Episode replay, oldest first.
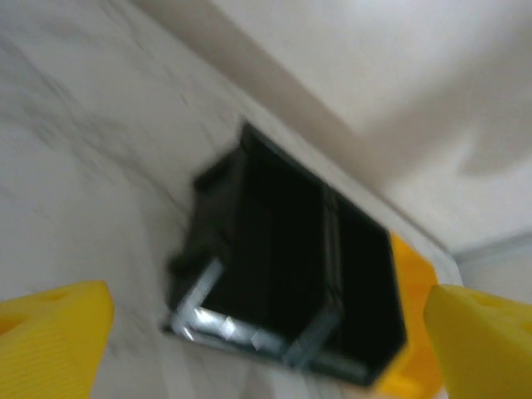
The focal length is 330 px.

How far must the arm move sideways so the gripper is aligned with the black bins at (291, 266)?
2.2 cm right
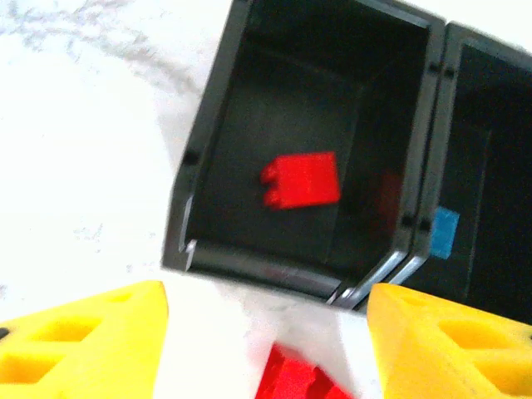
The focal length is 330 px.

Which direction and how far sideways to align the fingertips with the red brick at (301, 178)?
2.0 cm right
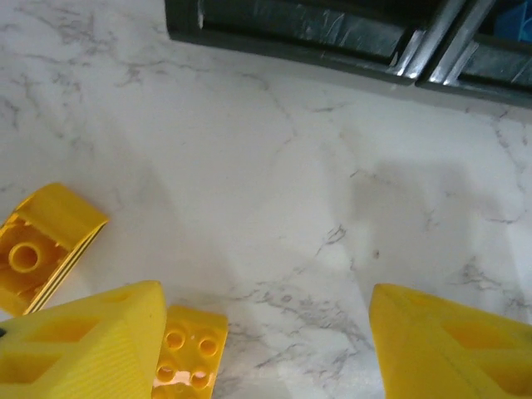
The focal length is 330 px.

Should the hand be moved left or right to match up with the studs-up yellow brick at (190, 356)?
left
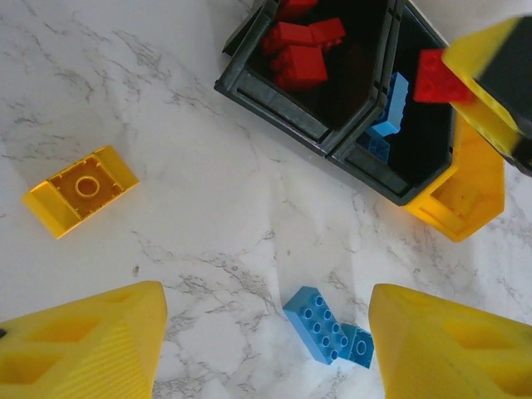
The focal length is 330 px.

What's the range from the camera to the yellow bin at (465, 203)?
39.3 cm
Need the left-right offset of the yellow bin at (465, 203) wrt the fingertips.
23.9 cm right
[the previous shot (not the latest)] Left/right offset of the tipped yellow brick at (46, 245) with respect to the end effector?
10.1 cm left
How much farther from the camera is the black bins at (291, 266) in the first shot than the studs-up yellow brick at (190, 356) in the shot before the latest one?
16.9 cm
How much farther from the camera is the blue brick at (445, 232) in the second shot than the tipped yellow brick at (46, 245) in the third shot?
8.5 cm
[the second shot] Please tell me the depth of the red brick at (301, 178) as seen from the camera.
20.5 cm
